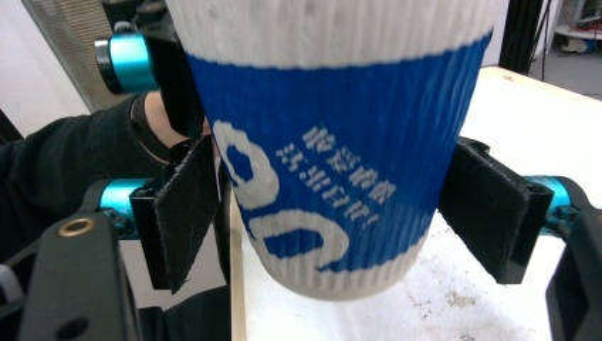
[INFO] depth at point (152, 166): 11.0 inches.
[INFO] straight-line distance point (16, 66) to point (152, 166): 101.0 inches.
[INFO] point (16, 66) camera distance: 79.9 inches.
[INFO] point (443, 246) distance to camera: 11.5 inches.
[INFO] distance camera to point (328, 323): 9.9 inches.
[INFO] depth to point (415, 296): 10.1 inches.
